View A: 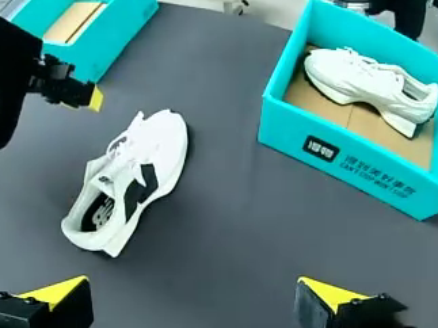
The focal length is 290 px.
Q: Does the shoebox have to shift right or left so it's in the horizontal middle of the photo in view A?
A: left
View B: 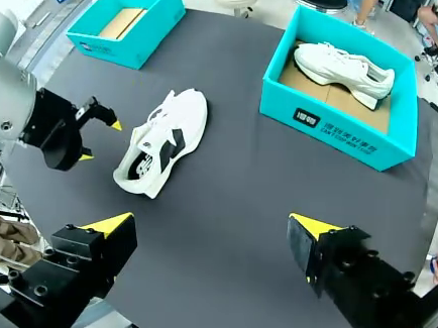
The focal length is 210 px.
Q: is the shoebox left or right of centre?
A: right
